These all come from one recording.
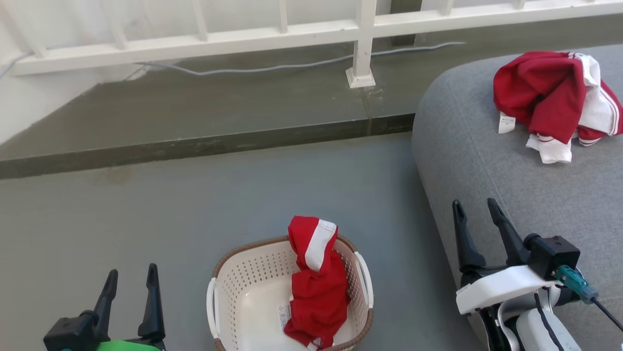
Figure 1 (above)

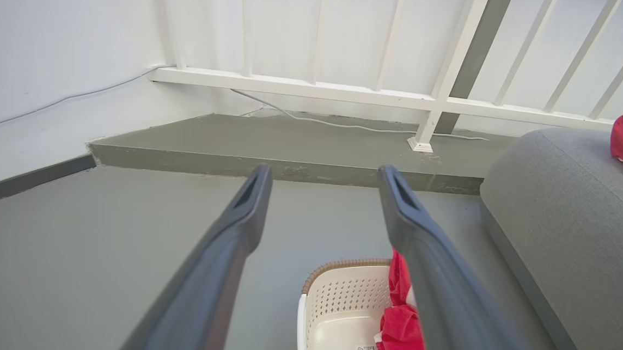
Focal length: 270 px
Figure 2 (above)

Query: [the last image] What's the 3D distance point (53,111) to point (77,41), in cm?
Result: 18.8
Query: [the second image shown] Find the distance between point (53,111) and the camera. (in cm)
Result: 63.6
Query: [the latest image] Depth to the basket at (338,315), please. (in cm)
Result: 53.0
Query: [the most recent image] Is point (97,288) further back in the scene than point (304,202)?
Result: nope
